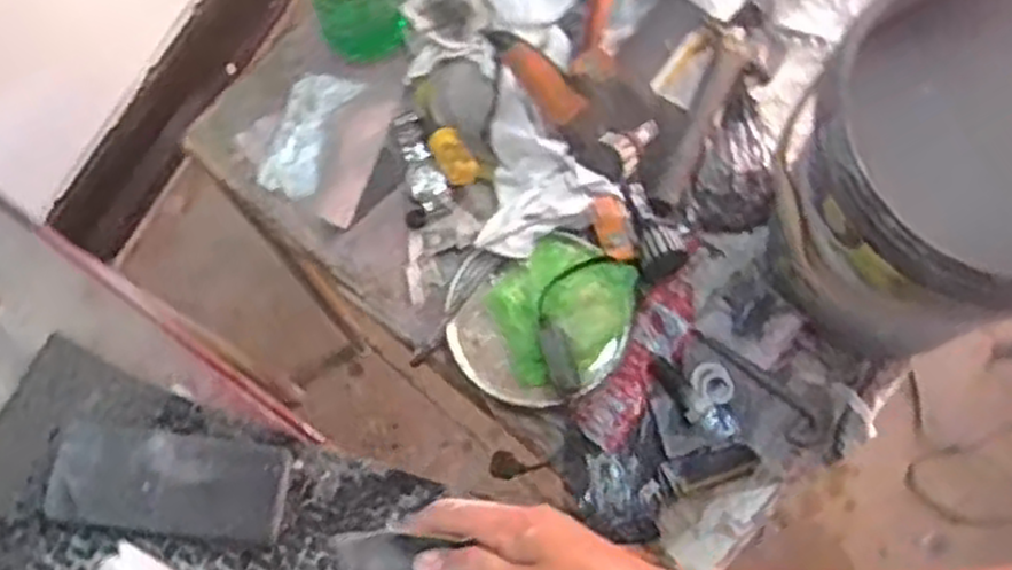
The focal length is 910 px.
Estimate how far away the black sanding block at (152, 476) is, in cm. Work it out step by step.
Edge pixels: (50, 470), (286, 498)
Physical span ≈ 14.4 cm
Apparent span = √((286 − 50)² + (498 − 470)²) = 238 px
Depth = focal length × physical span ÷ apparent span = 910 × 14.4 ÷ 238 = 55.1 cm
